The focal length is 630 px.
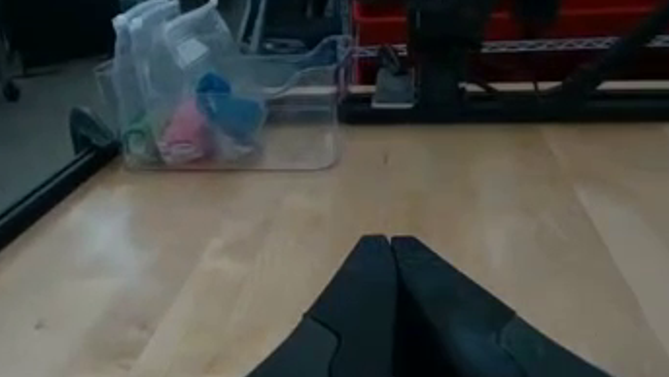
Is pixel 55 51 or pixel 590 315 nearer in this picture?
pixel 590 315

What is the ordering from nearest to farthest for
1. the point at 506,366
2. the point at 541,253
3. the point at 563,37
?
the point at 506,366 → the point at 541,253 → the point at 563,37

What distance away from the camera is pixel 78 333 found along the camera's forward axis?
401 millimetres

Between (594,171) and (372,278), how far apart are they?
0.56 meters

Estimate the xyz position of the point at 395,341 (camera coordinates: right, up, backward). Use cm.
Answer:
(0.7, -1.9, -7.8)

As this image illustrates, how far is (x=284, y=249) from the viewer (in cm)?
48.8

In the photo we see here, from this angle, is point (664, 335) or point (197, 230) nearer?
point (664, 335)

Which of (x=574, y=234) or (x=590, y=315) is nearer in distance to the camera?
(x=590, y=315)

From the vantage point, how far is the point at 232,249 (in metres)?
0.49

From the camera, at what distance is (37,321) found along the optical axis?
16.31 inches

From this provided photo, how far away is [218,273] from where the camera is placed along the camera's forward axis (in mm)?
459

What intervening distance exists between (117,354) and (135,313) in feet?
0.14

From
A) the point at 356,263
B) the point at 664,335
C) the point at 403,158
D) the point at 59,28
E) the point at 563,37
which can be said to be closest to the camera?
the point at 356,263

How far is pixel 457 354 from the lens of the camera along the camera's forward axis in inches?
2.62

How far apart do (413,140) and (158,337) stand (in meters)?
0.39

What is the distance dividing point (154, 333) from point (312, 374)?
361 millimetres

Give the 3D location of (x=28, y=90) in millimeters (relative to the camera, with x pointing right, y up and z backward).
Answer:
(-2011, 646, -4081)

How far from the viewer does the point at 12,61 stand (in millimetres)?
4212

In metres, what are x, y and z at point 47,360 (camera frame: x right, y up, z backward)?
(-0.171, -0.102, -0.378)

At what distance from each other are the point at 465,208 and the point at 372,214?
8.0 cm

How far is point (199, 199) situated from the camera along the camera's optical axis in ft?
1.90

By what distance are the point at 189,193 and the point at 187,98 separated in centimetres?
10.2

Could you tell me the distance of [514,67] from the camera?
6.790 ft
